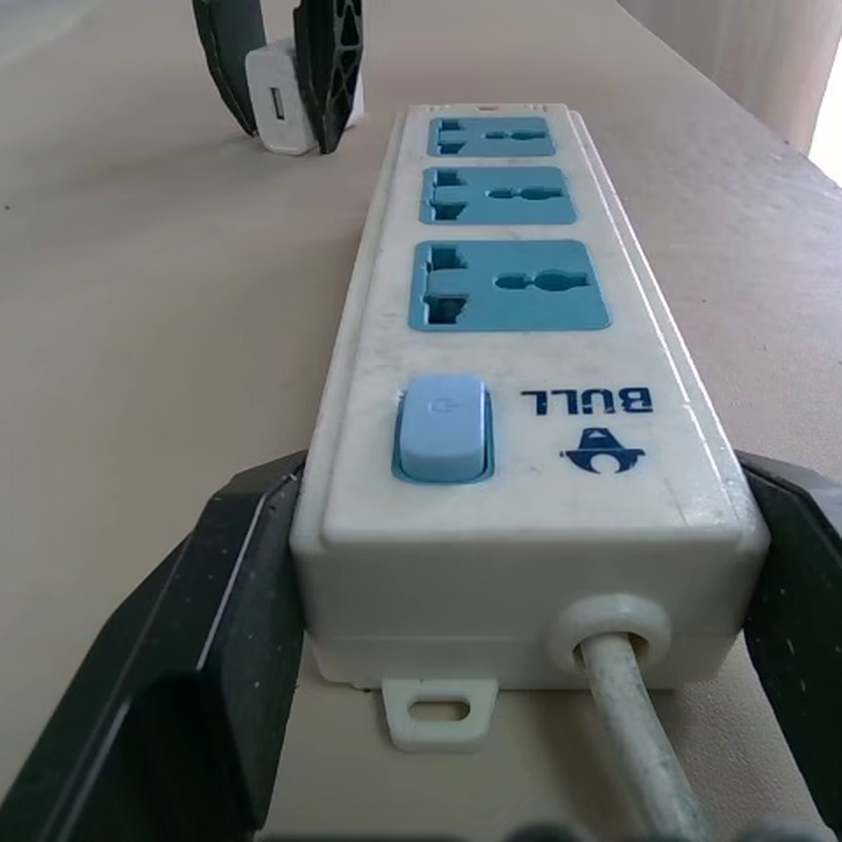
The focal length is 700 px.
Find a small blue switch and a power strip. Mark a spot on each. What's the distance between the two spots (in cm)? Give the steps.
Small blue switch: pixel (442, 428), depth: about 8.8 cm
Power strip: pixel (525, 490), depth: about 8.4 cm
Difference in the image plane: about 1.2 cm
Depth difference = 8.8 - 8.4 = 0.4 cm
Straight-line distance = sqrt(difference in the image plane^2 + depth difference^2) = sqrt(1.2^2 + 0.4^2) = 1.3 cm
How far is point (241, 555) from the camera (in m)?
0.07
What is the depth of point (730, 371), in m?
0.15
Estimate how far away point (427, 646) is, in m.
0.09
